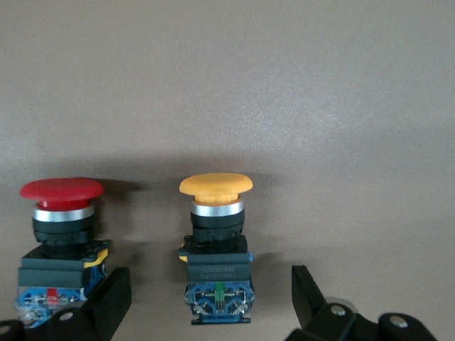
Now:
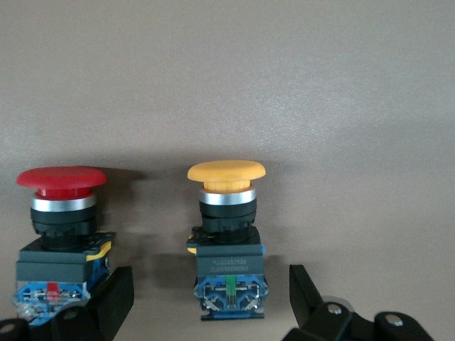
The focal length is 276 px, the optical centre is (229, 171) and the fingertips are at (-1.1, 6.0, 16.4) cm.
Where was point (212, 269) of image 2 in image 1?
[202, 277]
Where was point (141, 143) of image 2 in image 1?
[137, 155]
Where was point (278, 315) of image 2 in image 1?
[266, 320]
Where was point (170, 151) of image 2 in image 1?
[164, 164]
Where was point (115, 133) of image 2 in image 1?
[112, 147]
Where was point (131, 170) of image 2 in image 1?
[128, 181]
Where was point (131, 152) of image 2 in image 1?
[127, 164]
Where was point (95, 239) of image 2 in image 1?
[93, 246]
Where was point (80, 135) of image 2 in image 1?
[79, 147]
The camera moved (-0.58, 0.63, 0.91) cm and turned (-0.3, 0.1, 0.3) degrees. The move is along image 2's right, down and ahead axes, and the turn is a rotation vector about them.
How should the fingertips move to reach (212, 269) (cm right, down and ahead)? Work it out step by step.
Match in image 1: (202, 277)
Lens distortion: small
With the camera's turn undone = (202, 277) rotated by (0.3, -0.1, -0.3) degrees = (202, 276)
Shift in x = 202 - 212 = -10 px
Pixels from centre = 202 - 229 = -27 px
Depth = (focal length · move right - pixels from centre · move ahead) / shift = (276 · (-0.58) - (-27) · 0.91) / (-10) = (-160.08 - (-24.57)) / (-10) = -135.51 / (-10) = 13.6 cm
Right of the camera = (x - centre x) · depth / focal length = (212 - 229) · 13.6 / 276 = -0.8 cm
Down from the camera = (y - centre y) · depth / focal length = (269 - 171) · 13.6 / 276 = 4.8 cm
From the fingertips = (right, down, depth) - fingertips = (-0.8, 4.8, 13.6) - (-1.1, 6.0, 16.4) = (0.3, -1.2, -2.8) cm
Between the fingers? maybe
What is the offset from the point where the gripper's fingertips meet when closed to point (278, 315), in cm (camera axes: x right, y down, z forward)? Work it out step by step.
Match in image 1: (266, 320)
Lens distortion: small
With the camera's turn undone = (266, 320) rotated by (0.3, -0.1, -0.3) degrees = (266, 318)
Shift in x = 266 - 278 = -12 px
Pixels from centre = 266 - 229 = 37 px
Depth = (focal length · move right - pixels from centre · move ahead) / shift = (276 · (-0.58) - 37 · 0.91) / (-12) = (-160.08 - 33.67) / (-12) = -193.75 / (-12) = 16.1 cm
Right of the camera = (x - centre x) · depth / focal length = (278 - 229) · 16.1 / 276 = 2.9 cm
Down from the camera = (y - centre y) · depth / focal length = (315 - 171) · 16.1 / 276 = 8.4 cm
From the fingertips = (right, down, depth) - fingertips = (2.9, 8.4, 16.1) - (-1.1, 6.0, 16.4) = (4.0, 2.4, -0.3) cm
Between the fingers? no
